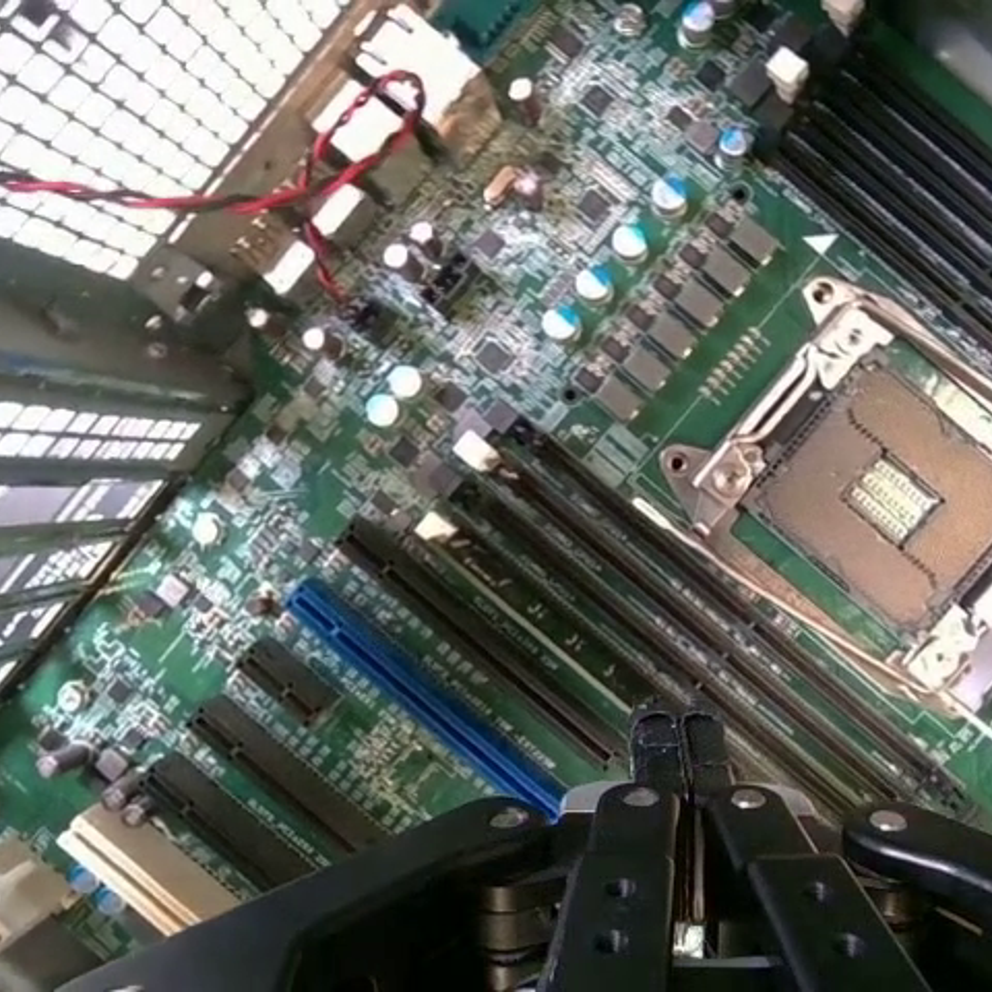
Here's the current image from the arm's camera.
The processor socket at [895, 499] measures 0.06 m across.
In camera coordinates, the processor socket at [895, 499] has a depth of 0.21 m.
